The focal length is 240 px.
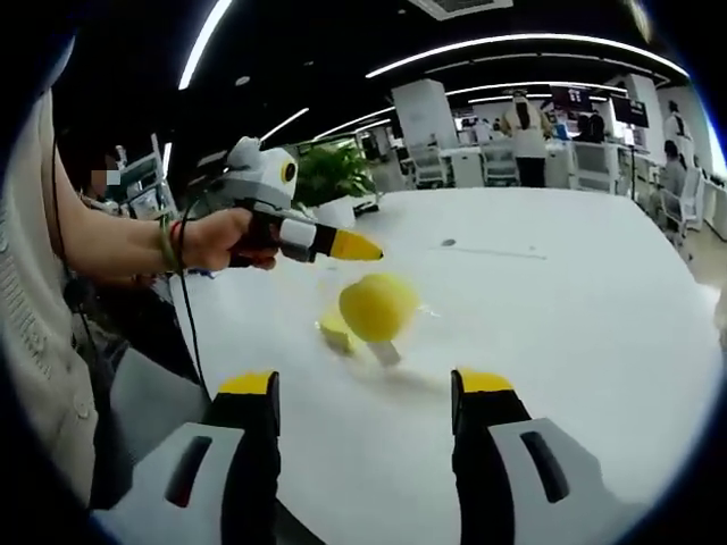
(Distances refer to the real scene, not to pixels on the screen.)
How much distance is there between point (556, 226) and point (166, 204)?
2.624m

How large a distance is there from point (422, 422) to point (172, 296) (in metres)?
1.228

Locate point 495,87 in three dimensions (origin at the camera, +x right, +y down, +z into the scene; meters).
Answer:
(3.239, -4.473, 3.996)

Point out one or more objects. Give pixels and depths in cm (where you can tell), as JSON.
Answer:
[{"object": "white table", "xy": [591, 307]}, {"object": "yellow silicone block", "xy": [378, 307], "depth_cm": 24.3}]

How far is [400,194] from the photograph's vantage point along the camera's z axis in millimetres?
1212

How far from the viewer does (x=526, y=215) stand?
59.3 centimetres

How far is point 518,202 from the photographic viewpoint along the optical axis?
0.694 metres

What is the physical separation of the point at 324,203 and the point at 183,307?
67.8cm

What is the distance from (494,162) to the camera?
255.1cm

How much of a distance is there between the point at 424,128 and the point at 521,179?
10.782 feet

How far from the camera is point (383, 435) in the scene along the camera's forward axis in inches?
8.59

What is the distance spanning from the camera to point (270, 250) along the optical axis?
0.826 ft

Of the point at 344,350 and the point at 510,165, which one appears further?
the point at 510,165

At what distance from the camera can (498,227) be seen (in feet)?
1.878

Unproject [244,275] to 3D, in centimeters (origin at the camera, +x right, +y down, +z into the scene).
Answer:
(-44.3, 2.4, 81.1)

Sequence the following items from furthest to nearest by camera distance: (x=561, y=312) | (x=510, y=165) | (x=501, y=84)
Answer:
1. (x=501, y=84)
2. (x=510, y=165)
3. (x=561, y=312)

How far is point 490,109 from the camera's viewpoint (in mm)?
4392

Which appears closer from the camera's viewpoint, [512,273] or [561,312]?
[561,312]
